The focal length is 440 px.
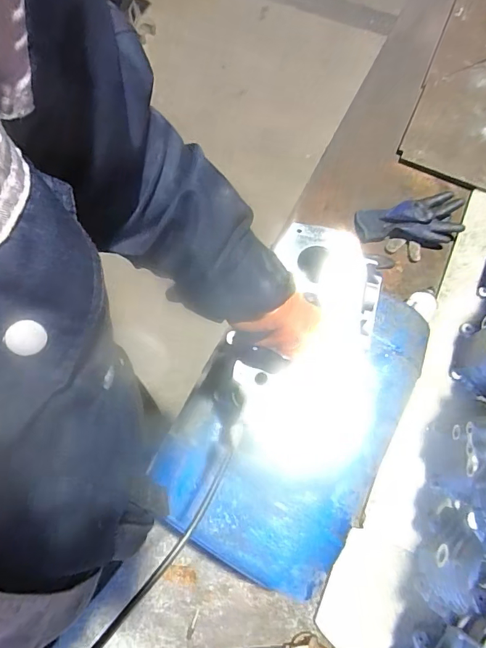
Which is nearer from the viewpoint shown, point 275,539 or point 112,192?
point 112,192

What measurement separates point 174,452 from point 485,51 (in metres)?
1.190

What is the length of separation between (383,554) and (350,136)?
2.937 feet

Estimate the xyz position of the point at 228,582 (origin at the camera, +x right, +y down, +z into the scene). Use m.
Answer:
(-0.025, 0.442, 0.746)

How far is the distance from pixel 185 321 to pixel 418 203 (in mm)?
581

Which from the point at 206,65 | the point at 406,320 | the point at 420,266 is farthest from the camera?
the point at 206,65

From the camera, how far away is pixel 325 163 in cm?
104.8

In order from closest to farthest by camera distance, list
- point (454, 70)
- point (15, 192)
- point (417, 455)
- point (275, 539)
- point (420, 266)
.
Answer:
point (15, 192) < point (275, 539) < point (417, 455) < point (420, 266) < point (454, 70)

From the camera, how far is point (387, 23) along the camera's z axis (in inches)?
63.73

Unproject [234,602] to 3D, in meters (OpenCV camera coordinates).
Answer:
(-0.015, 0.470, 0.734)

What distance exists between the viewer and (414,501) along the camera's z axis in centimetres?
77.5

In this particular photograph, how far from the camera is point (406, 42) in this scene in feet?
3.802

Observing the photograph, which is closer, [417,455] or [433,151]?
[417,455]

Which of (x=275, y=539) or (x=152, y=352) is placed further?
(x=152, y=352)

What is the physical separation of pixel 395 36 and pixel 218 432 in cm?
123.6

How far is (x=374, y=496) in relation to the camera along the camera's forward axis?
80.1 centimetres

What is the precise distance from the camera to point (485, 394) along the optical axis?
816 millimetres

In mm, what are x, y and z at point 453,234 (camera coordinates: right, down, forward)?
(451, -192, 932)

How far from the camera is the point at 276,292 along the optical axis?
37.5 cm

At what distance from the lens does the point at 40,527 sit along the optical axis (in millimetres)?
174

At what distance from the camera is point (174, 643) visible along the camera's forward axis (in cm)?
71.0

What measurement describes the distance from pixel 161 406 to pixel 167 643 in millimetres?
381

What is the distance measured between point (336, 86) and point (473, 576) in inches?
64.28
